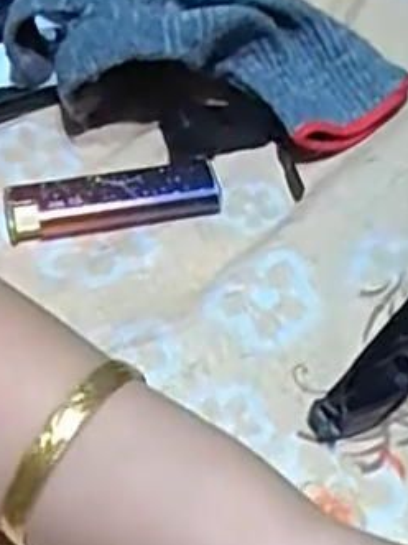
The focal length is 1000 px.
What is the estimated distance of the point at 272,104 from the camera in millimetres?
393

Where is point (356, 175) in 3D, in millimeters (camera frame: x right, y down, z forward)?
(58, -38, 387)

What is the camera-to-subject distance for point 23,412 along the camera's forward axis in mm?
254

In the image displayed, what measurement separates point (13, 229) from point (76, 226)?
0.075ft

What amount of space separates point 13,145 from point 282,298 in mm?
128

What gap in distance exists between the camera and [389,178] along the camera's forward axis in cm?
38.8

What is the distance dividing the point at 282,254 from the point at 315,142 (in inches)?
2.31

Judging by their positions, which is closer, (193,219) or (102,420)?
(102,420)

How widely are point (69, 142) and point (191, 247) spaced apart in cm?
7.7

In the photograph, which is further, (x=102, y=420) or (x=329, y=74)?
(x=329, y=74)

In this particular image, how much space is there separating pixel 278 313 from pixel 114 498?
0.392 feet

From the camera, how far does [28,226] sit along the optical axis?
361 mm

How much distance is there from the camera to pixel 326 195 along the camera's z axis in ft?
1.244

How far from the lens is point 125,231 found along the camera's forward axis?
369 millimetres

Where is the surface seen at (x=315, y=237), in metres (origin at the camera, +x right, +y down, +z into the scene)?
(0.040, -0.013, 0.365)

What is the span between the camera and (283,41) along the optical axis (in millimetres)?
401

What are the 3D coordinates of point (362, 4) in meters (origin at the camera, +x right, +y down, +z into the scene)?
(0.075, -0.127, 0.470)

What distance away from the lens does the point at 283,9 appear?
15.65 inches

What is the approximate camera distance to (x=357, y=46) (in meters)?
0.409

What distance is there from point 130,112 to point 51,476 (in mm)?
201
